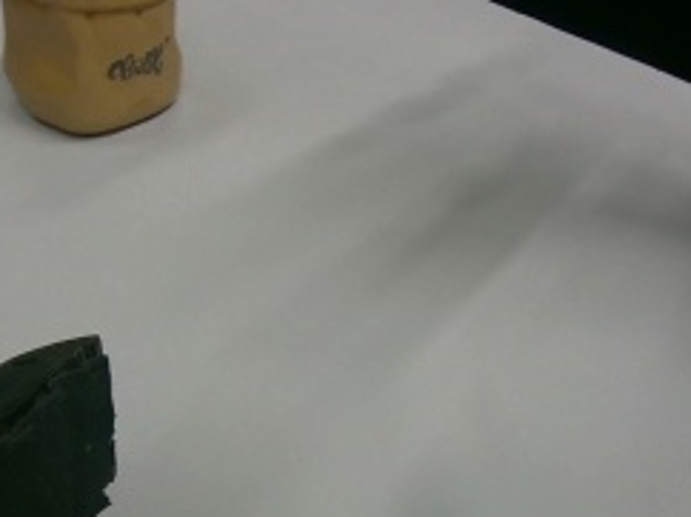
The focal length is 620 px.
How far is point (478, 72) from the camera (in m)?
0.43
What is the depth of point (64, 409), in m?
0.08
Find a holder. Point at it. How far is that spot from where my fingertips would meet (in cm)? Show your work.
Where the fingertips would meet: pixel (407, 378), depth ≈ 11.2 cm
Holder: pixel (89, 58), depth ≈ 27.5 cm
Forward = object depth - fingertip depth = 27.5 - 11.2 = 16.3 cm
Right of the fingertips ≈ -12.6 cm
Down from the fingertips ≈ -13.4 cm
Distance = √(forward² + right² + down²) = √(16.3² + (-12.6)² + (-13.4)²) = 24.6 cm
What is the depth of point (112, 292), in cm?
23.8
